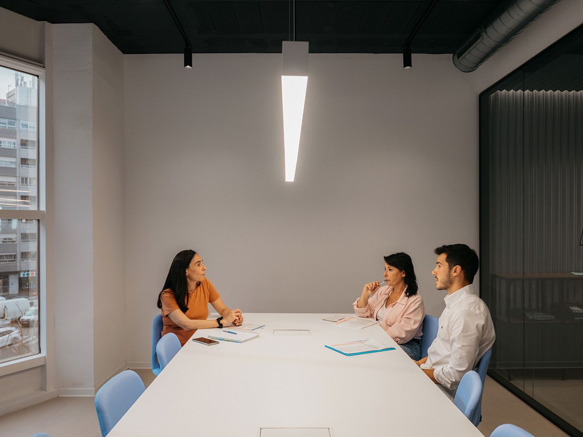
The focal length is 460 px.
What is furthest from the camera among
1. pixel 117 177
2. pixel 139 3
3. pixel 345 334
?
pixel 117 177

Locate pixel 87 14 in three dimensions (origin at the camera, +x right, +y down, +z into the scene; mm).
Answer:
(-1817, -1813, 4084)

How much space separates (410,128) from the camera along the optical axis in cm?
503

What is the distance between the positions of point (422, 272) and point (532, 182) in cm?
153

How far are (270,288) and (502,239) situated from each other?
2.42 metres

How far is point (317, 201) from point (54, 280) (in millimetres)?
2690

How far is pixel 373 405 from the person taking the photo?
1.85m

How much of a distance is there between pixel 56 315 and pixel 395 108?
13.1ft

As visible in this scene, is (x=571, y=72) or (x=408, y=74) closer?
(x=571, y=72)

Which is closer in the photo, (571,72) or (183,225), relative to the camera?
(571,72)

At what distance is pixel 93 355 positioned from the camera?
13.8 ft

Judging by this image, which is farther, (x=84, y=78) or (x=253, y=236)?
(x=253, y=236)

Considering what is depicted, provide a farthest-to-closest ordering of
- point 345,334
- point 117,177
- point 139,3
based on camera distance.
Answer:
point 117,177
point 139,3
point 345,334

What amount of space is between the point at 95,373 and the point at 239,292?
1.60 meters

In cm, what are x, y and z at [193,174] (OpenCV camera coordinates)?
(-107, -48, 504)

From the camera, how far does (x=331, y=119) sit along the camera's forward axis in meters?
5.04

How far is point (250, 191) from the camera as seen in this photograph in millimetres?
5030

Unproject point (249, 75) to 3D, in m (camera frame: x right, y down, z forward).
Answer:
(-0.46, -1.58, 5.05)

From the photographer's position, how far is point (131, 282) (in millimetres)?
5044

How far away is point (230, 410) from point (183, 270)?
183cm

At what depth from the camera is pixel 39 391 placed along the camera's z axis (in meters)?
4.07

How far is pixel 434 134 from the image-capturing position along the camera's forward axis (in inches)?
198

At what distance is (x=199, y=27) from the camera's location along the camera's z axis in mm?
4403
